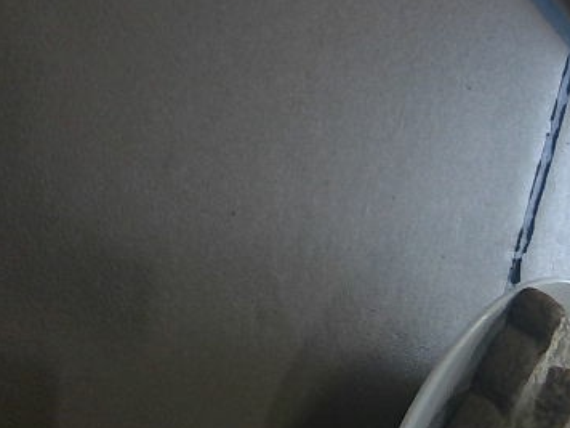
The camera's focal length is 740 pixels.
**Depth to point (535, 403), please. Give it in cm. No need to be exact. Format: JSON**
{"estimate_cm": 23}

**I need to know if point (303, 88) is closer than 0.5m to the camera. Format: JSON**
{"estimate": true}

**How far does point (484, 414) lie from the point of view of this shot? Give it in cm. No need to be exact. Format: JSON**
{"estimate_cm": 24}

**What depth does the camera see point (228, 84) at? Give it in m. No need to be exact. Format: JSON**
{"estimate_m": 0.20}

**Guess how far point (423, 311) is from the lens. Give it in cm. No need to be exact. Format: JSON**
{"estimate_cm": 27}

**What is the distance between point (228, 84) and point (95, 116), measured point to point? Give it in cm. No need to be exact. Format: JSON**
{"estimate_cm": 4}

